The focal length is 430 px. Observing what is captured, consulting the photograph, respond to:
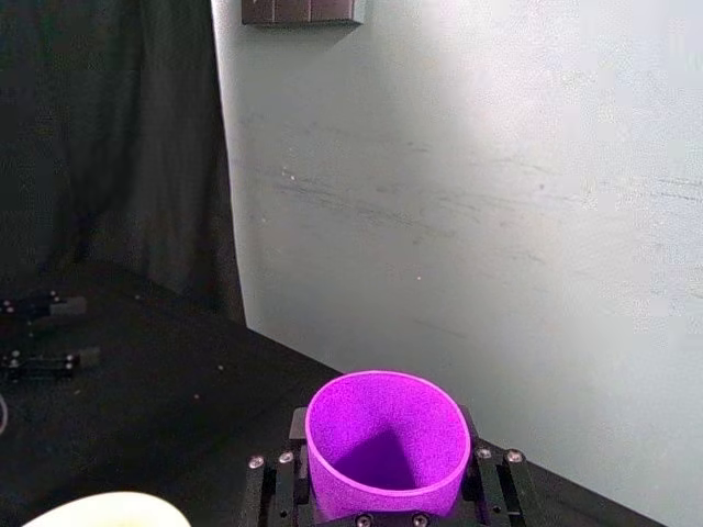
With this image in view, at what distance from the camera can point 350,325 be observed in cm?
94.8

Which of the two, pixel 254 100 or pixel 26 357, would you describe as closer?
pixel 26 357

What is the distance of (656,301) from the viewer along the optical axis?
2.003 feet

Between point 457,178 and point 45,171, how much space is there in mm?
758

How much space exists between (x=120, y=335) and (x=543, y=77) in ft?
2.363

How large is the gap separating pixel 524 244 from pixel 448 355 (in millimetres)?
264

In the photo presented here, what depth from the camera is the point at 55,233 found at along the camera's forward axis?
85.2 cm

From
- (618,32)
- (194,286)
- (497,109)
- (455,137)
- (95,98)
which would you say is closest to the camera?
(618,32)

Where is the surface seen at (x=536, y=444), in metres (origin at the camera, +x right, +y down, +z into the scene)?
(0.337, 0.327, 0.778)

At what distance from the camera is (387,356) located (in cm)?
91.6

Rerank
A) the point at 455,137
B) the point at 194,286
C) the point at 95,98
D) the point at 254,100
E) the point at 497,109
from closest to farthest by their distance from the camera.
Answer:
the point at 497,109 < the point at 455,137 < the point at 95,98 < the point at 254,100 < the point at 194,286

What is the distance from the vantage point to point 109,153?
0.862 metres

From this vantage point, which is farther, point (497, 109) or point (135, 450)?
point (497, 109)

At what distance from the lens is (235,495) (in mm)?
405

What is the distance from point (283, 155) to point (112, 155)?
34.3cm

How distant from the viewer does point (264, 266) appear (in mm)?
1052

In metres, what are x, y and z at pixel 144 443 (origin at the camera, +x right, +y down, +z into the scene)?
(-0.219, 0.191, 0.456)

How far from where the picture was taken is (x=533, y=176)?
2.160ft

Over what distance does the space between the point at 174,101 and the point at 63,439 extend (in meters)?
0.678

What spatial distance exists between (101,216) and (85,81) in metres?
0.262

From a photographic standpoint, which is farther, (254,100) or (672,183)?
(254,100)

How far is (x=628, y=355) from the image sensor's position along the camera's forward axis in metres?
0.650

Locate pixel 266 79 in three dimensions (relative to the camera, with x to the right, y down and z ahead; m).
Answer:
(-0.176, -0.386, 0.900)
